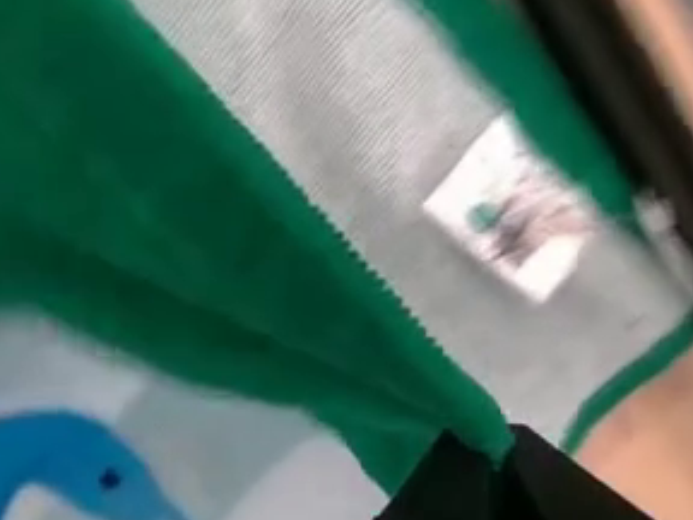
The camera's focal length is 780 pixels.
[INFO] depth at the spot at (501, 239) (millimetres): 222
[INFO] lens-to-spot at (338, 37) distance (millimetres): 216
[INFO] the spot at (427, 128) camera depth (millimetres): 219
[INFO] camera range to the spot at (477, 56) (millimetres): 220
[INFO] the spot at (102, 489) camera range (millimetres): 220
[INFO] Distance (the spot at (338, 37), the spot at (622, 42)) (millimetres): 77
